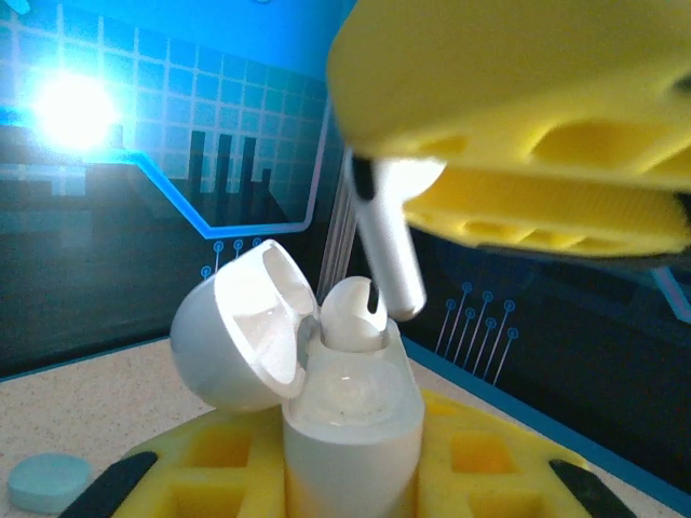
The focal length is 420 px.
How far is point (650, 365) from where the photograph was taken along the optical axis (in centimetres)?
53.4

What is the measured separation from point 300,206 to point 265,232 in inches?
3.32

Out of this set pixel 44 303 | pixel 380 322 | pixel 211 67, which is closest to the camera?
pixel 380 322

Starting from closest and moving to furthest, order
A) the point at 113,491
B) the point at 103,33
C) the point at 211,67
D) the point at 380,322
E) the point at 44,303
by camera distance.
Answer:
the point at 113,491 < the point at 380,322 < the point at 103,33 < the point at 44,303 < the point at 211,67

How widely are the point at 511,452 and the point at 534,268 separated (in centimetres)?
61.0

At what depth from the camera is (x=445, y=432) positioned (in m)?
0.066

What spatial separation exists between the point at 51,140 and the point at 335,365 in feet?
1.683

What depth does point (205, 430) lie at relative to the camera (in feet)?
0.220

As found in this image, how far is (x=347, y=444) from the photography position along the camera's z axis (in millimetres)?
53

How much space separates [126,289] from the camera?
568 mm

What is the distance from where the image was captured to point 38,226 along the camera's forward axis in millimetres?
464

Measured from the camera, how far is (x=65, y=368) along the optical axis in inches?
19.85

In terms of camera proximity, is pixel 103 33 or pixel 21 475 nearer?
pixel 21 475

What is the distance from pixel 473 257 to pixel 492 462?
640mm

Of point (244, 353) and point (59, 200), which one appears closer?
point (244, 353)

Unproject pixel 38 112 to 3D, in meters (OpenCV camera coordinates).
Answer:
(-0.317, -0.151, 0.429)

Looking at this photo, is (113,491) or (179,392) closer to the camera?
(113,491)

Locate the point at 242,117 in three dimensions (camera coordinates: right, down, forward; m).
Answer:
(-0.149, -0.205, 0.606)

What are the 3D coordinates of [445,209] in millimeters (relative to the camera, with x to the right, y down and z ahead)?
(18, -9, 75)

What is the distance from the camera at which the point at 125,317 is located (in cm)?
58.0

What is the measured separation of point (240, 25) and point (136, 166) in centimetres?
23.3

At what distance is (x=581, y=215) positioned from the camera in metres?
0.072

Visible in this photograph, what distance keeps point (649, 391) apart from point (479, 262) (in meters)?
0.277
